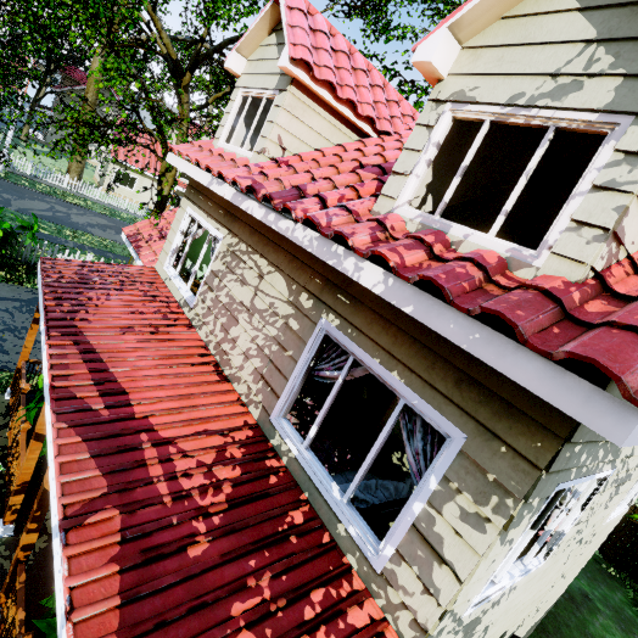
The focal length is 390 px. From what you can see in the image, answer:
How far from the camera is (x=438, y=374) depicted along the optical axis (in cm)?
320

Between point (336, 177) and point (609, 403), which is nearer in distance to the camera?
point (609, 403)

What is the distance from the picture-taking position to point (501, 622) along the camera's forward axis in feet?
16.2

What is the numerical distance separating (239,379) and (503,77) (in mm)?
4399

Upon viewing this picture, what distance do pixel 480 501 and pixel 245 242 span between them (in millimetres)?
4592

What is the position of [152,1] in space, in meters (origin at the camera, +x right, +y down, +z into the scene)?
(-5.75, -10.98, 13.27)

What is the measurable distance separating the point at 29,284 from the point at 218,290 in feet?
36.9

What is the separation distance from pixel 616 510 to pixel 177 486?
25.5ft

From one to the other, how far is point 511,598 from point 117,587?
4.11 meters

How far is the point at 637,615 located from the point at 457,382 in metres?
15.7

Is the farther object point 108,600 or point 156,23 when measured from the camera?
point 156,23

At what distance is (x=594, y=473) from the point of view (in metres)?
3.63

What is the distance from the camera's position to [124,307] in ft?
21.4

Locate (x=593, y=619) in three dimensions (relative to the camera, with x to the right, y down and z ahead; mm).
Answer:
(7770, 8483, 11202)

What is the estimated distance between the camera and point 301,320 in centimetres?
460

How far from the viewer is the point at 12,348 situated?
1010cm

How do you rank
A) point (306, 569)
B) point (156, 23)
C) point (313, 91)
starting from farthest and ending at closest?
point (156, 23) → point (313, 91) → point (306, 569)

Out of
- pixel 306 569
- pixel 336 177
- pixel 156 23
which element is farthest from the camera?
pixel 156 23

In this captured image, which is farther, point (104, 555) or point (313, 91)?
point (313, 91)

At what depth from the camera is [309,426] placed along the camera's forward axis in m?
4.90

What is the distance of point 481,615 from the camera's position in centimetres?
380

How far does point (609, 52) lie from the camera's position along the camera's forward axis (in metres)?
2.72

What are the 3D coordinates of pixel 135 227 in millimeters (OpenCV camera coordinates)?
(-5937, -2991, 12549)
